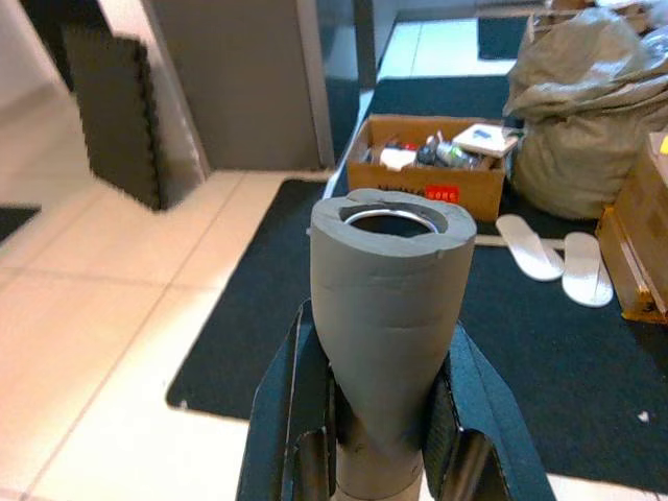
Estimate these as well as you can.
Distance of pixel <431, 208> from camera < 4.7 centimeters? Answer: No.
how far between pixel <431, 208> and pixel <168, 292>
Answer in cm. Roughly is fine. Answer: 120 centimeters.
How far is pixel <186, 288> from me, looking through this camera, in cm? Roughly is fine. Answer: 117 centimeters.
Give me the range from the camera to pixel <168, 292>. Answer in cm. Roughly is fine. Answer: 117 centimeters.
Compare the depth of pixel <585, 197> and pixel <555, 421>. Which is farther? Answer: Pixel <585, 197>.
